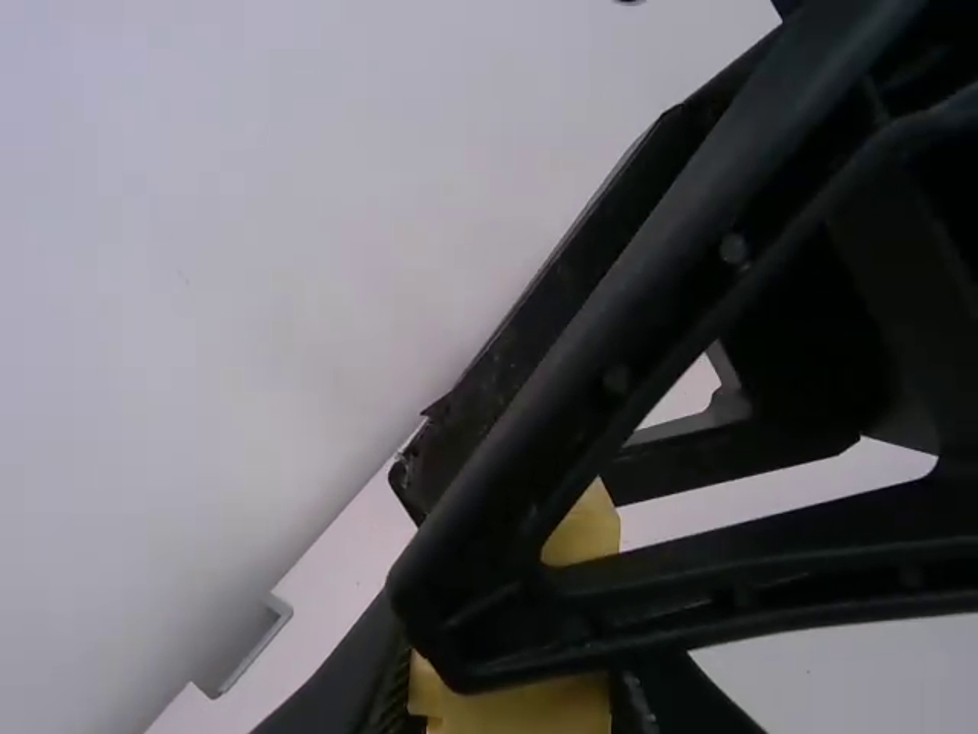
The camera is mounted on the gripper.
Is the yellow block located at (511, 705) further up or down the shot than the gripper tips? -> down
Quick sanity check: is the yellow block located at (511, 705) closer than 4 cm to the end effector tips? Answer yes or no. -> yes
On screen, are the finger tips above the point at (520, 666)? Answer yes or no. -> yes
